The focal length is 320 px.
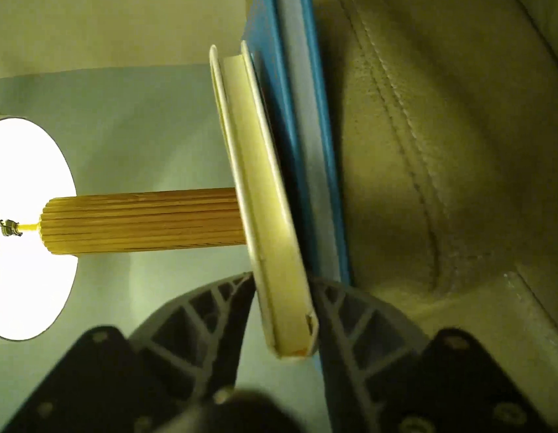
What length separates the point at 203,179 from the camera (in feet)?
3.509

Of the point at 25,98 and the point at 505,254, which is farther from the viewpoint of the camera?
the point at 25,98

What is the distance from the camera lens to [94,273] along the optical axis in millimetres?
918

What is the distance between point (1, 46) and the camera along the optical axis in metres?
1.013

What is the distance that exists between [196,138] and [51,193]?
512mm

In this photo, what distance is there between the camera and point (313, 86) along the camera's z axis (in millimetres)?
129

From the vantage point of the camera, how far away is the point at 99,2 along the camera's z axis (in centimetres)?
93.4

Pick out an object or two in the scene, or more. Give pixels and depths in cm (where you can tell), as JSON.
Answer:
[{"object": "cream book", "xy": [260, 191]}, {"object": "blue book", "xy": [297, 100], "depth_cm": 12.9}]

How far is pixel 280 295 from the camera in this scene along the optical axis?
11.4 centimetres

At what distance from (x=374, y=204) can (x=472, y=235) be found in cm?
3.5

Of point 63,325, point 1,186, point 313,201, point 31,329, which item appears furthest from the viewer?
point 63,325

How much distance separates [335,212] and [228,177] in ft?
3.203

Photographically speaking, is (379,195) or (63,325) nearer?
(379,195)

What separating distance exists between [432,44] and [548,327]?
14.2cm

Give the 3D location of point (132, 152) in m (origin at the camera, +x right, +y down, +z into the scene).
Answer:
(-0.518, -0.223, 1.083)

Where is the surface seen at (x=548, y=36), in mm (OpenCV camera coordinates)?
(172, -111, 163)

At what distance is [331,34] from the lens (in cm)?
14.0

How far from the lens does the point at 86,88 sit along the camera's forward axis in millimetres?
1166
